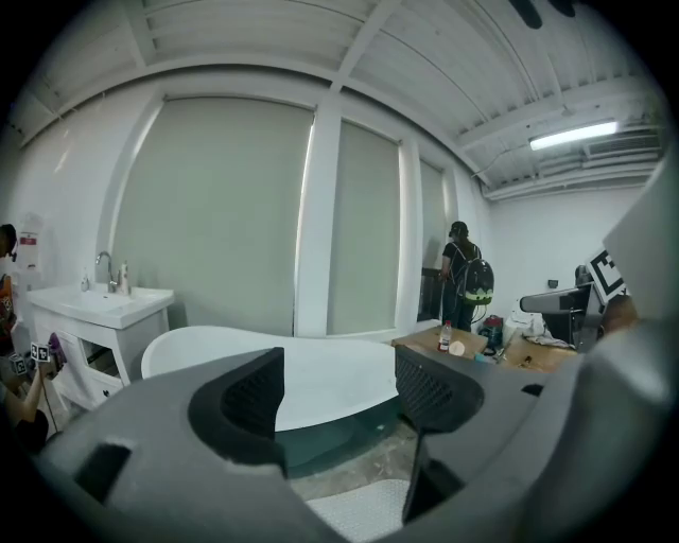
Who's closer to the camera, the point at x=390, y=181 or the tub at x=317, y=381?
The tub at x=317, y=381.
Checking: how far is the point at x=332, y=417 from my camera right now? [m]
0.397 m.
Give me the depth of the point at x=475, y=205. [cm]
205.0 cm.
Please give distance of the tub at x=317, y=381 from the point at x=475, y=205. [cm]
319.0 cm.
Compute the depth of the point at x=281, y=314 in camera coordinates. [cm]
111.3 cm.
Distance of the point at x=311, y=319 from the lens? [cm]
107.4 cm.
